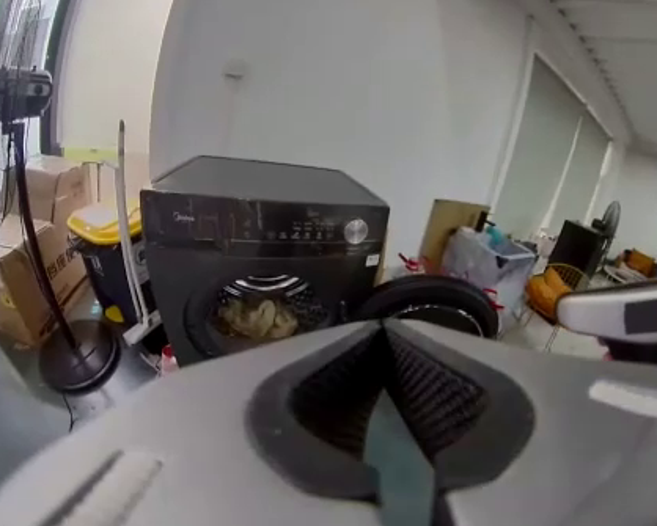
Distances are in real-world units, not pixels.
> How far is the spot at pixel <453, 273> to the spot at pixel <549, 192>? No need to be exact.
Estimated: 204 cm.
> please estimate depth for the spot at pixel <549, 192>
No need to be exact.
203 cm or so.
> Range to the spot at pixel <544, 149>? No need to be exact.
167 cm or so.
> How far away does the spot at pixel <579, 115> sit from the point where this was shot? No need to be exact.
It's roughly 153 cm from the lens.
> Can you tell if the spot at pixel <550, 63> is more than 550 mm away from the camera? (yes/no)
yes
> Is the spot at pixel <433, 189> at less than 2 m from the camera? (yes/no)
yes
